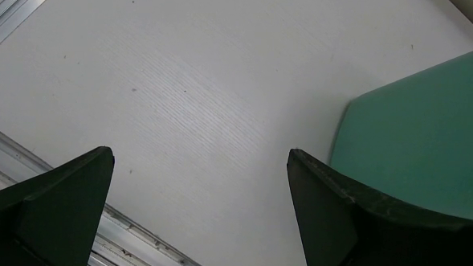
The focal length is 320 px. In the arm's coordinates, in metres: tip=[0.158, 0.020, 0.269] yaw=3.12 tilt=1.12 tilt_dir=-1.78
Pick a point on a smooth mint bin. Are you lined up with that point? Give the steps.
Smooth mint bin: pixel (404, 143)
Going straight down, the gripper lands at: (131, 171)
Gap right in the image ≈ 0.288 m
Gap up in the image ≈ 0.032 m
Image right, in the arm's axes = (cos(yaw), sin(yaw)) = (cos(3.12), sin(3.12)) = (-1.000, 0.022)
Image up, in the arm's axes = (-sin(yaw), cos(yaw)) = (-0.022, -1.000)
Move = gap right · image right + gap up · image up = 0.288 · (-1.000, 0.022) + 0.032 · (-0.022, -1.000) = (-0.289, -0.026) m
Goal = tip + move = (0.158, 0.020) + (-0.289, -0.026) = (-0.131, -0.006) m
Distance to move = √((-0.289)² + (-0.026)²) = 0.290 m
Lined up (within 0.02 m)? 0.290 ≥ 0.02, so no
